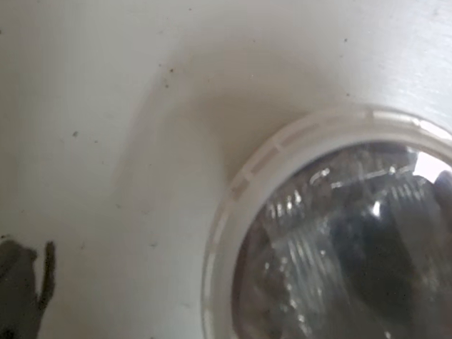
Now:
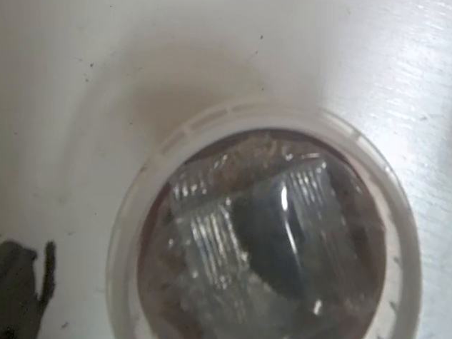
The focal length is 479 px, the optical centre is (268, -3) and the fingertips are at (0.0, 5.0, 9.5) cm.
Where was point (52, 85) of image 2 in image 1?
[133, 92]
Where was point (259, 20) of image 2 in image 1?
[343, 23]
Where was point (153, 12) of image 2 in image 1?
[232, 15]
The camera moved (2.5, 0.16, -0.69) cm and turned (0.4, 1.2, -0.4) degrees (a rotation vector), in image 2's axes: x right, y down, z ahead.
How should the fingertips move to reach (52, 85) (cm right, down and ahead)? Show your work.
Same point in image 1: (133, 92)
Lens distortion: small
With the camera's turn undone = (133, 92) rotated by (-0.4, -1.2, 0.4) degrees = (121, 95)
Disparity in x = 121 − 52 = 69 px
Pixels from centre = 121 − 268 = -147 px
Depth = (focal length × move right − pixels from centre × move ahead) / disparity = (479 × 2.5 − (-147) × (-0.69)) / 69 = (1197.5 − 101.43) / 69 = 1096.07 / 69 = 15.9 cm
Right of the camera = (x − centre x) × depth / focal length = (52 − 268) × 15.9 / 479 = -7.2 cm
Down from the camera = (y − centre y) × depth / focal length = (85 − (-3)) × 15.9 / 479 = 2.9 cm
From the fingertips = (right, down, depth) − fingertips = (-7.2, 2.9, 15.9) − (0.0, 5.0, 9.5) = (-7.2, -2.1, 6.4) cm
Would closing now pinch that exact spot? no
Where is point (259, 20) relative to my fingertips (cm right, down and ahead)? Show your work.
Same point in image 1: (343, 23)
Lens distortion: small
With the camera's turn undone = (343, 23) rotated by (-0.4, -1.2, 0.4) degrees = (333, 27)
Disparity in x = 333 − 259 = 74 px
Pixels from centre = 333 − 268 = 65 px
Depth = (focal length × move right − pixels from centre × move ahead) / disparity = (479 × 2.5 − 65 × (-0.69)) / 74 = (1197.5 − (-44.85)) / 74 = 1242.35 / 74 = 16.8 cm
Right of the camera = (x − centre x) × depth / focal length = (259 − 268) × 16.8 / 479 = -0.3 cm
Down from the camera = (y − centre y) × depth / focal length = (20 − (-3)) × 16.8 / 479 = 0.8 cm
From the fingertips = (right, down, depth) − fingertips = (-0.3, 0.8, 16.8) − (0.0, 5.0, 9.5) = (-0.3, -4.2, 7.3) cm
Would closing now pinch that exact spot? no
